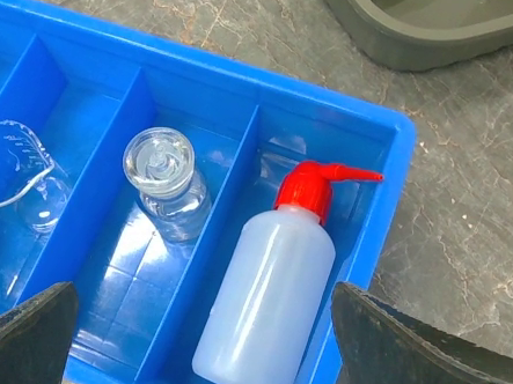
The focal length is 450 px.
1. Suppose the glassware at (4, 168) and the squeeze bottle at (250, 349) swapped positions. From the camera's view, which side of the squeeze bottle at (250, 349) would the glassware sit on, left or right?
right
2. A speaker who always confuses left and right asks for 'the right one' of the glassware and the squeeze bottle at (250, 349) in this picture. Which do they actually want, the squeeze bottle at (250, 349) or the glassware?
the glassware
